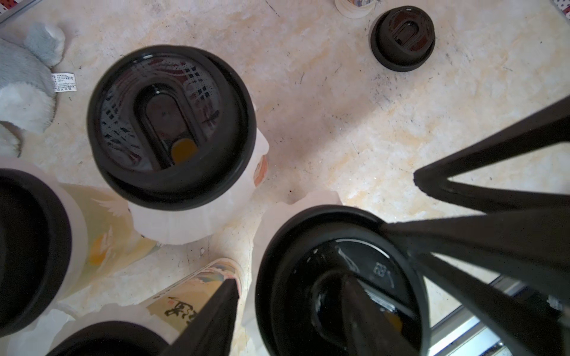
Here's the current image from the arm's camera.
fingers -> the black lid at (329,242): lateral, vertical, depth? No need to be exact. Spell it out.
twenty millimetres to the right, sixteen millimetres up and twelve millimetres forward
